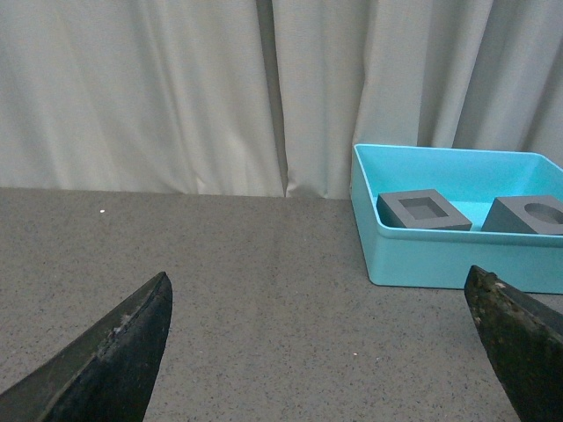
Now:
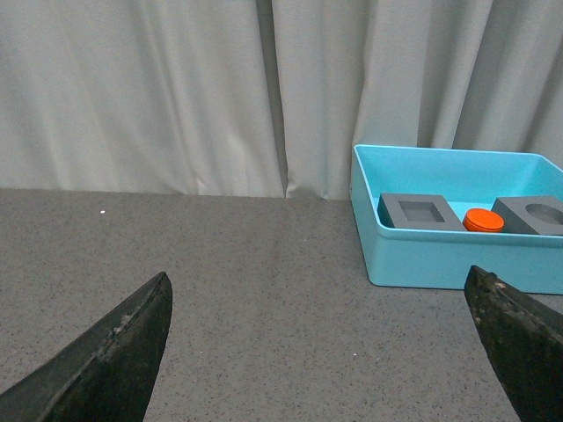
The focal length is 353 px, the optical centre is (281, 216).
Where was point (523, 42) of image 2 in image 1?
[524, 41]
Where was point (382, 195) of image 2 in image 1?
[382, 194]
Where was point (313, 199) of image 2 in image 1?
[313, 198]
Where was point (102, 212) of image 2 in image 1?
[102, 211]
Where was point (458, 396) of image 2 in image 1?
[459, 396]
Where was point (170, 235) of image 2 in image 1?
[169, 234]
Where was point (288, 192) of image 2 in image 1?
[288, 191]
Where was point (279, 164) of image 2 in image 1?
[279, 164]
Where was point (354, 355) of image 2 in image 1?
[355, 355]
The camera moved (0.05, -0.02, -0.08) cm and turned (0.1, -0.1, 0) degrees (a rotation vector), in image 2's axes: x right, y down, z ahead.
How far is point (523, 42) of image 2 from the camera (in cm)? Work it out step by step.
Same point in image 1: (524, 41)
Lens distortion: small
Without the rotation = (524, 41) rotated by (-0.1, 0.1, 0) degrees = (525, 42)
Disparity in x = 525 - 523 = 2 px, too small to triangulate
Estimated depth ≈ 51.5 cm
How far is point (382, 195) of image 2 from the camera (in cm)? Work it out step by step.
Same point in image 1: (382, 194)
Lens distortion: small
Without the rotation = (382, 194) rotated by (-0.1, 0.1, 0) degrees = (383, 195)
Disparity in x = 383 - 382 = 1 px, too small to triangulate
Estimated depth ≈ 50.3 cm
